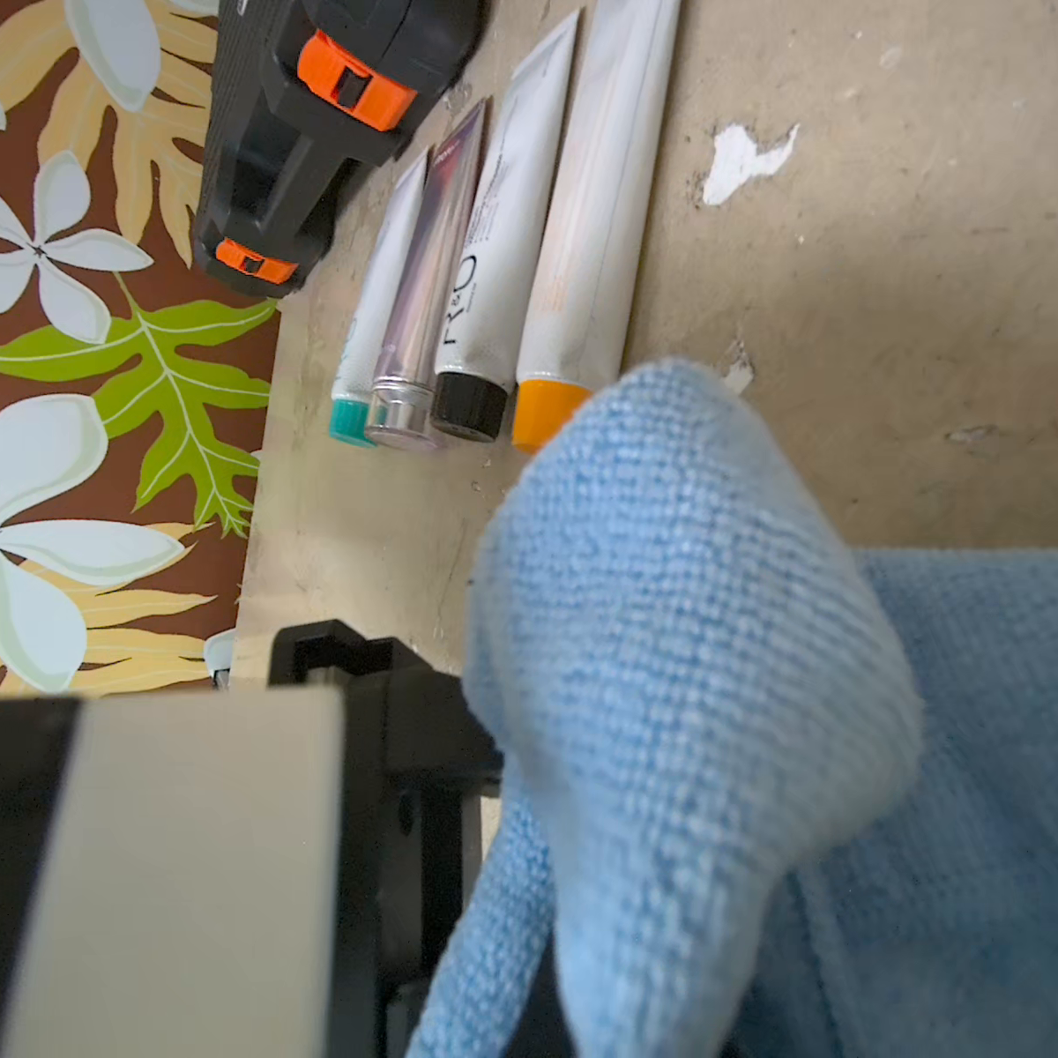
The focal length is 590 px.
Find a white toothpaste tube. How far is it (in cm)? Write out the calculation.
Location: (350, 391)
Edge pixels: (348, 443), (399, 176)
Apparent size = √((399 − 348)² + (443 − 176)²) = 272 px
Real size ≈ 16.0 cm
Distance from the camera = focal length × real size ÷ apparent size = 590 × 16.0 ÷ 272 = 34.7 cm
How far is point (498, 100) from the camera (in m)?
0.284
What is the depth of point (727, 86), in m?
0.176
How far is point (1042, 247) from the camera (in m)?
0.112
